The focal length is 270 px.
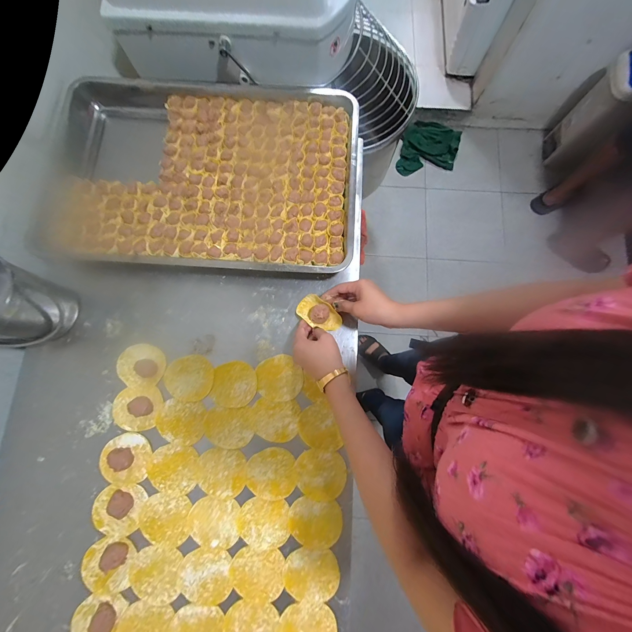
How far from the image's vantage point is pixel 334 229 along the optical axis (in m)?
0.505

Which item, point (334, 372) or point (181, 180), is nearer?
point (334, 372)

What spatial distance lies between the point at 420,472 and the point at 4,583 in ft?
2.174

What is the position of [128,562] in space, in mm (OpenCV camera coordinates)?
(-295, 388, 429)

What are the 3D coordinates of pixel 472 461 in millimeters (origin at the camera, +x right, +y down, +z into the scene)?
(110, 102, 191)

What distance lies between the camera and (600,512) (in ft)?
0.430

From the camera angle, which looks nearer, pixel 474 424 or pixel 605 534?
pixel 605 534

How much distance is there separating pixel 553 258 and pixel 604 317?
5.111 ft

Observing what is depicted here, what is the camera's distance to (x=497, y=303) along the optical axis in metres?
0.353

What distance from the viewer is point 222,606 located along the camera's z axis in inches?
16.56

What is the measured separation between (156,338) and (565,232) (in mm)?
1789

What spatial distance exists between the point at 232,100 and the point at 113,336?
0.534 m

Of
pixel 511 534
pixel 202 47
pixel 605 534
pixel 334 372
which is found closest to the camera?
pixel 605 534

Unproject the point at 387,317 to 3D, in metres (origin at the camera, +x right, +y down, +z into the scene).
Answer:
(0.107, 0.002, 0.409)

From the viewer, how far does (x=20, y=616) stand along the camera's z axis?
0.411 meters

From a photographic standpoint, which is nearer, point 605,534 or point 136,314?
point 605,534

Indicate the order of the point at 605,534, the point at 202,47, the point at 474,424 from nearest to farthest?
1. the point at 605,534
2. the point at 474,424
3. the point at 202,47

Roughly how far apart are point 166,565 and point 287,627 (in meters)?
0.209

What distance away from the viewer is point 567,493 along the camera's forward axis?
143 mm

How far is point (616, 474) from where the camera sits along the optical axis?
13.6 cm

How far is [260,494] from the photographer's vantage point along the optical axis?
0.447 m

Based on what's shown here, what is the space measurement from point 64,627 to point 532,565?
67.0 centimetres

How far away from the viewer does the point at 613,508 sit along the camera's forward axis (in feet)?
0.424
